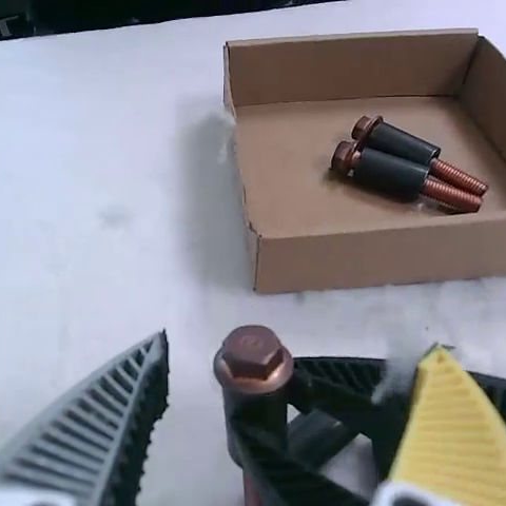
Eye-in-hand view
Destination is the cardboard box seen at <446, 86>. Moving the copper bolt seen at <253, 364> there: closer to the camera or farther from the camera?
Answer: farther
If the robot picked up the cardboard box seen at <446, 86>, which horizontal direction would it need to carry it to reach the copper bolt?
Answer: left
Judging by the image, which way, down or up, should the cardboard box seen at <446, 86> go to reach the copper bolt?
Answer: down
